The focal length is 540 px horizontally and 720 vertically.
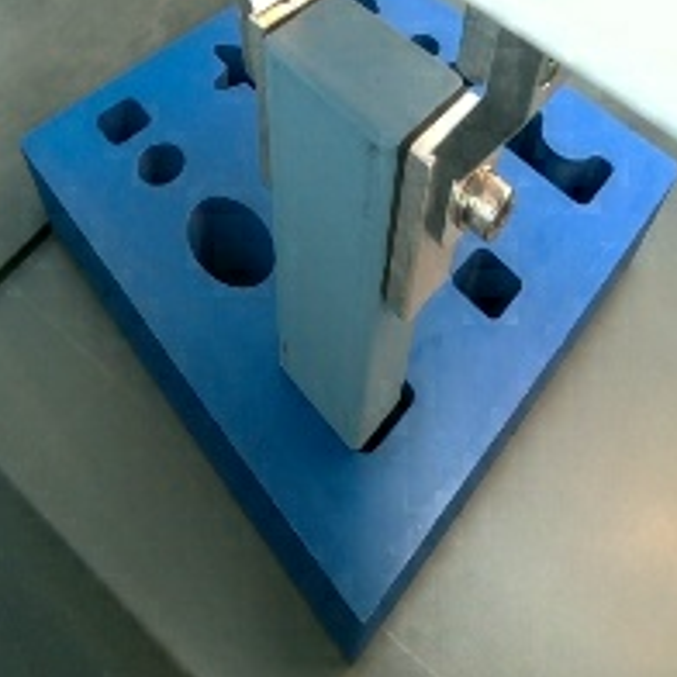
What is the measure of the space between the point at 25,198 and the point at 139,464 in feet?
0.441

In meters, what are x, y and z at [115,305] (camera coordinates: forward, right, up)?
(0.242, -0.102, 0.011)

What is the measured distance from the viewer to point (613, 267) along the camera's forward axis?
0.769ft

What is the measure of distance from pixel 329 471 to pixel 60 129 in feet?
0.604

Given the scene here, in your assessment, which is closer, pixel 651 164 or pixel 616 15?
pixel 616 15

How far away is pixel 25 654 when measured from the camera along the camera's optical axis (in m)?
0.133

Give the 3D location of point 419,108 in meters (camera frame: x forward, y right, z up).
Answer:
(0.116, 0.017, 0.037)

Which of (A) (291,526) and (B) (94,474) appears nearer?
(A) (291,526)

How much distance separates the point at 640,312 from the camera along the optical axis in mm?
288

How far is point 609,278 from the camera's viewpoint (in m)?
0.240

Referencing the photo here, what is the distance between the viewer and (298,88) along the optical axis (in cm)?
12.3

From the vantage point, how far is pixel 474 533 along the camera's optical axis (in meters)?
0.229

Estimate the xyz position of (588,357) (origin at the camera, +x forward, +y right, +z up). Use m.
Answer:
(0.273, 0.124, -0.007)

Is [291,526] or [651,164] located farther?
[651,164]

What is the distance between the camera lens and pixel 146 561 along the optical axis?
0.215 metres

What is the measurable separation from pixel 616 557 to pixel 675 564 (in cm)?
2.4

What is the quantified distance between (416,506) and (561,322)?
8.7 cm

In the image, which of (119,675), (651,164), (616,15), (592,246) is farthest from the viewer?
(651,164)

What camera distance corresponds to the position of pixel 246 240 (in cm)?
25.0

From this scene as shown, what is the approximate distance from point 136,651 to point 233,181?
14.9cm

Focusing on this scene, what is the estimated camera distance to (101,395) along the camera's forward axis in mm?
247

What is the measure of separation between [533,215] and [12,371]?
9.79 inches

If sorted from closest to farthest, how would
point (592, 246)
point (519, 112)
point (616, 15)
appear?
1. point (616, 15)
2. point (519, 112)
3. point (592, 246)
